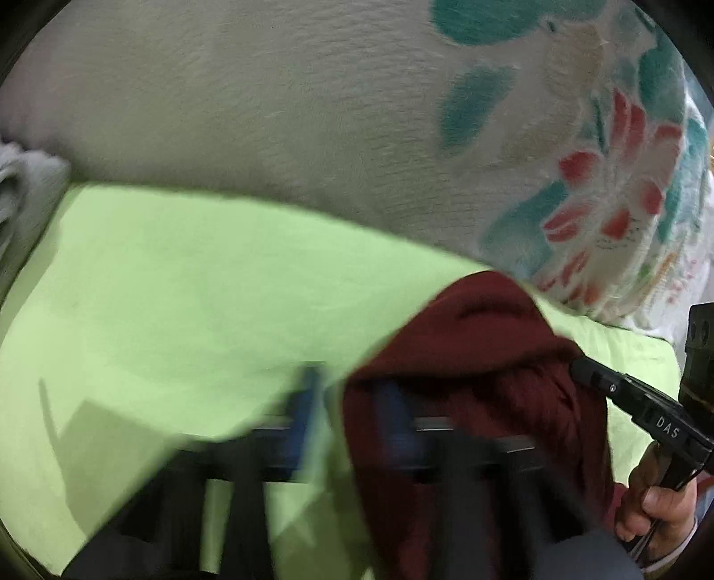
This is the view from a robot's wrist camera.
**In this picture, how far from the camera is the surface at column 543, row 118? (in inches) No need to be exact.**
Roughly 3in.

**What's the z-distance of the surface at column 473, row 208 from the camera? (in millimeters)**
Approximately 132mm.

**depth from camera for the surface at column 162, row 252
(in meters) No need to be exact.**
Roughly 0.12m.

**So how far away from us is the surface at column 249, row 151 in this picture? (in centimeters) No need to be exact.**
That's 11cm.

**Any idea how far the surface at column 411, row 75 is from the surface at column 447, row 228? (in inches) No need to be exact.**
It's about 3in.

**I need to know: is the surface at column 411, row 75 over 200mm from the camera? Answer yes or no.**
No

